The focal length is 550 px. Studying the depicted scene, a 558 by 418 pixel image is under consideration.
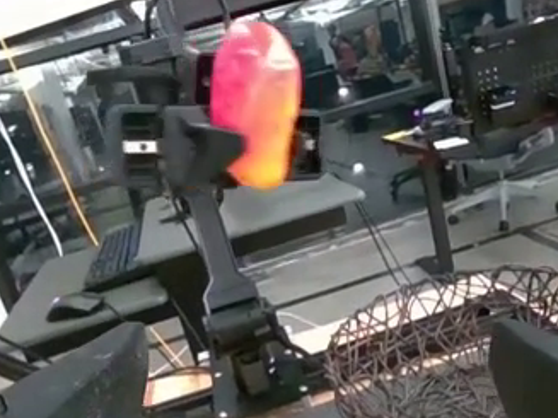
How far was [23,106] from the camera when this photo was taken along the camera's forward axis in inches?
138.36

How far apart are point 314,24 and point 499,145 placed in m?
1.788

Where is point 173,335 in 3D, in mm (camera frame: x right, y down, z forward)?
(-216, 258, 1111)

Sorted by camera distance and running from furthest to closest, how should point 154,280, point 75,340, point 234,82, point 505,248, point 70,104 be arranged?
1. point 70,104
2. point 505,248
3. point 154,280
4. point 75,340
5. point 234,82

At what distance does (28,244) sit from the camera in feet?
11.898

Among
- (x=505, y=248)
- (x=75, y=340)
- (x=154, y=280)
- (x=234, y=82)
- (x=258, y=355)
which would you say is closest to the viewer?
(x=234, y=82)

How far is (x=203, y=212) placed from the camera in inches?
27.45

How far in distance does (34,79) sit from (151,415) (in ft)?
10.783

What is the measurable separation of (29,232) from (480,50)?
2.908 metres

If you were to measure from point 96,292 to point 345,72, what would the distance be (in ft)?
9.969

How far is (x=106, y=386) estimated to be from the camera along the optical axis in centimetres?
8.2

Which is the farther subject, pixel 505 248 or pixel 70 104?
pixel 70 104

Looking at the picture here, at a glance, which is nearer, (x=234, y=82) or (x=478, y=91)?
(x=234, y=82)

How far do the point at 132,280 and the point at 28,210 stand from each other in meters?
2.779

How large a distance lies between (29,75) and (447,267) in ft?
9.066

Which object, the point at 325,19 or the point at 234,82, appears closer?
the point at 234,82

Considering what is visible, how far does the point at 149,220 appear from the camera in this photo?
4.416 feet

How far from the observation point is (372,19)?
3.786 metres

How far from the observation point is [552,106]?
7.743 ft

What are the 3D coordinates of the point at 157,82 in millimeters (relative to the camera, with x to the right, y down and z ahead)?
(-111, -115, 514)

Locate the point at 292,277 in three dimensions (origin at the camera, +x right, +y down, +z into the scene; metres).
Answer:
(0.086, 0.435, 3.477)

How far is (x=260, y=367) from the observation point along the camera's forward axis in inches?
27.39

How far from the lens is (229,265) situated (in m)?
0.698
